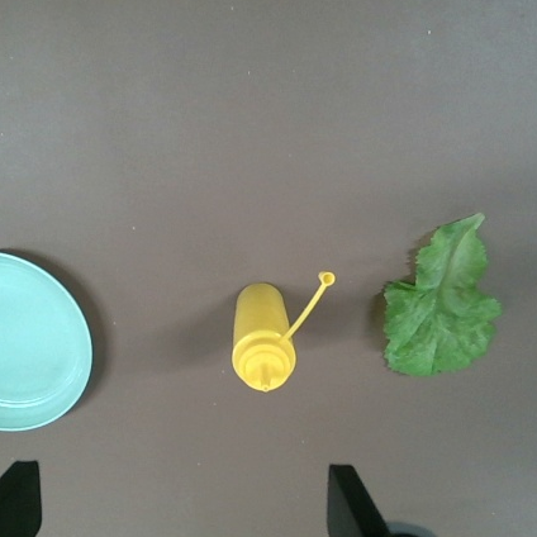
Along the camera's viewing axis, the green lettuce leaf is 48.9 cm out.
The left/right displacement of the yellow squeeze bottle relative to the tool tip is 4.4 cm right.
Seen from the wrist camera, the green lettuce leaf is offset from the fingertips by 23.2 cm right.
